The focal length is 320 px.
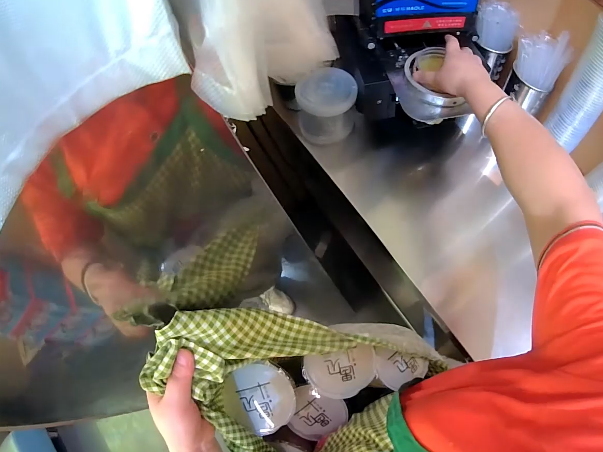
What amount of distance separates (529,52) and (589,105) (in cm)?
14.9

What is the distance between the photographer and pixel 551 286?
0.189m

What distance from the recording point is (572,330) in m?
0.155

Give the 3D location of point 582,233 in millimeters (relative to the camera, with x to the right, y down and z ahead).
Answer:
(224, 4, 182)

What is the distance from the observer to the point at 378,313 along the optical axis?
1170mm

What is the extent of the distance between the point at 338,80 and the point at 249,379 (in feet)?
1.708

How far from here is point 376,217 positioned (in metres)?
0.818

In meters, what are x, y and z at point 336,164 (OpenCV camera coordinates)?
(0.079, -0.143, 0.721)

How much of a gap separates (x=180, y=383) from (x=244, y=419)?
4.89 inches

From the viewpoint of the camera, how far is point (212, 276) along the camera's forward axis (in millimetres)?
307

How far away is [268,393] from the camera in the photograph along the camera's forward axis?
0.326 meters

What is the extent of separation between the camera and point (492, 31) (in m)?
0.439

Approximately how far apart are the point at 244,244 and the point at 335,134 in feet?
1.261

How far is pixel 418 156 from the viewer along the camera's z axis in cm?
67.8

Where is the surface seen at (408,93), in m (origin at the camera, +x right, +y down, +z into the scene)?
(0.168, -0.220, 0.468)

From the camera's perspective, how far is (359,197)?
785 millimetres
